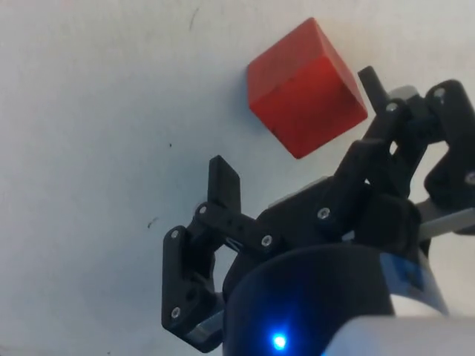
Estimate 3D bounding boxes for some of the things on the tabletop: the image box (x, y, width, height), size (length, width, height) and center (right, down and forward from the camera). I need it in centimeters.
- red cube: [247, 19, 120, 140]; [5.0, 4.8, 5.4]; [3.9, -5.3, 26.1] cm

